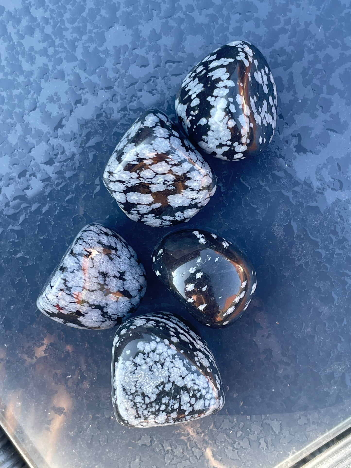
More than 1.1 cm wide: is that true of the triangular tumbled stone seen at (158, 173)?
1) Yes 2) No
1

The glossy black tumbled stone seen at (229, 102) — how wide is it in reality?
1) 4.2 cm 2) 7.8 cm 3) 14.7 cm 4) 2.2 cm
4

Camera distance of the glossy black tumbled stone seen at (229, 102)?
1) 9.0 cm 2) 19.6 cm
1

